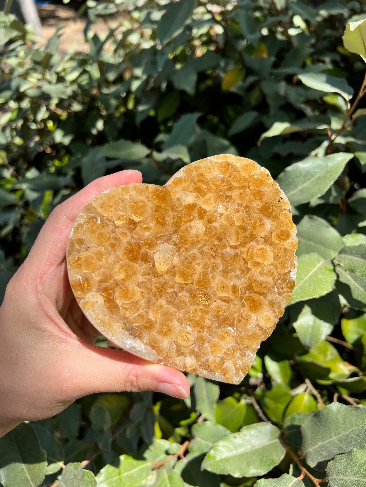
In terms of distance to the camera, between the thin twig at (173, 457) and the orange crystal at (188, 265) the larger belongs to the thin twig.
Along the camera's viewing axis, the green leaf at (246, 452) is 305mm out.
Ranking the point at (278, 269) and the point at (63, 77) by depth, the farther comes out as the point at (63, 77).
